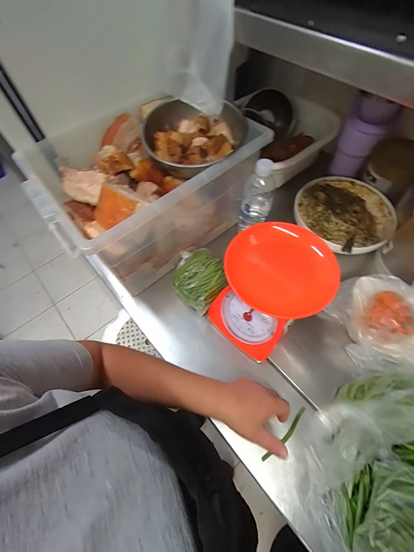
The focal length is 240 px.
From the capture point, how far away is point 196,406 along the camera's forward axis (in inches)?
12.79

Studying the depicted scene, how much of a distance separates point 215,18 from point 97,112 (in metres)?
0.35

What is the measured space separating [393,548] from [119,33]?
31.38 inches

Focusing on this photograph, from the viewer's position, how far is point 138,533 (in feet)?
0.54

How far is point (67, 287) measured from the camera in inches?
60.68

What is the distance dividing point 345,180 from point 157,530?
72.6 centimetres

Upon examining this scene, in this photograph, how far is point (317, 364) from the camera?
67.2 cm

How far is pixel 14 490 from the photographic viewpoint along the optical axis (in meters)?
0.14

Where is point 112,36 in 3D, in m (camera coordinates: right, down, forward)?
(-0.157, -0.398, 0.406)

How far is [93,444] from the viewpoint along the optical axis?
0.18 metres

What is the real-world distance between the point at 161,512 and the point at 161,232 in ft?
1.19

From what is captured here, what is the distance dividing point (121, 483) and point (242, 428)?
191mm

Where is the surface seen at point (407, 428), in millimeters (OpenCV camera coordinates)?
(264, 201, 322)

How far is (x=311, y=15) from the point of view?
0.32m

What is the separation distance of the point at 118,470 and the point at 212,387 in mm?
175

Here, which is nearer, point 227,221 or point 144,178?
point 144,178

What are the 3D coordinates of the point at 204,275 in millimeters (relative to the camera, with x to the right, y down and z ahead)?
(-6, -1, 480)

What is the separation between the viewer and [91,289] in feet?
4.72

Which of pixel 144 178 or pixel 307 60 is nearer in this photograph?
pixel 307 60

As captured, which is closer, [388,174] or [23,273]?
[388,174]

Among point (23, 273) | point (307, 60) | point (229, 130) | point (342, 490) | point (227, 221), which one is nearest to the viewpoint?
point (307, 60)

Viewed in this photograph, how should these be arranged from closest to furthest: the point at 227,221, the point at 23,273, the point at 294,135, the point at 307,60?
the point at 307,60, the point at 227,221, the point at 294,135, the point at 23,273

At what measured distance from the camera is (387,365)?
0.42 metres
